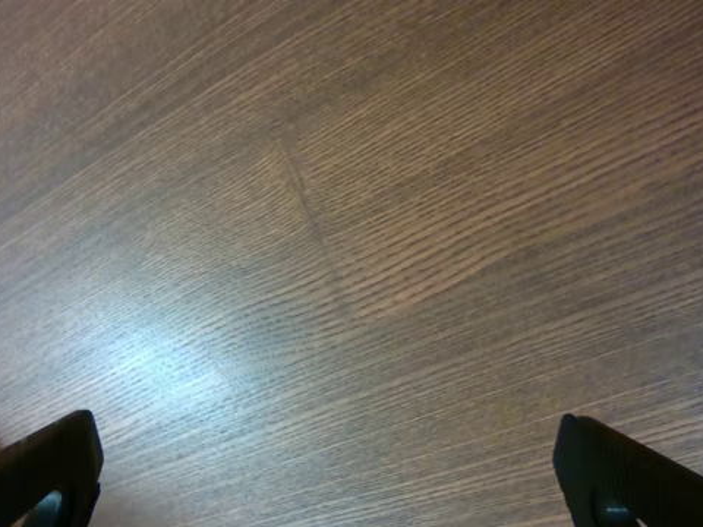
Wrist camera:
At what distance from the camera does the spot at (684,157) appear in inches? 7 inches
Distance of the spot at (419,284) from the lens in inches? 8 inches
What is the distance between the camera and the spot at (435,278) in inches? 8 inches
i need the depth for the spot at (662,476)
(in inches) 3 inches
